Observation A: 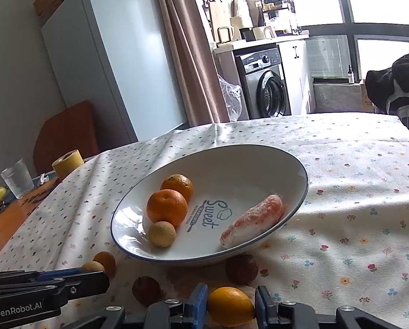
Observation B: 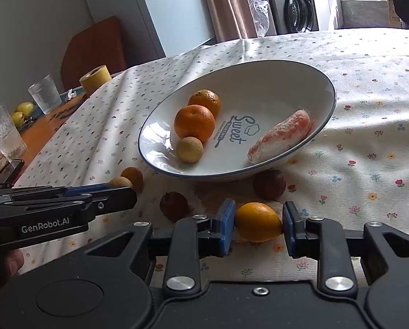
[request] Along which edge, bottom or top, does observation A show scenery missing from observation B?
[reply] top
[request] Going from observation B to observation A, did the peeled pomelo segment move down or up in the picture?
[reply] down
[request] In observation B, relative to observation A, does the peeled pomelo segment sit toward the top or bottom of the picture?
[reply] top
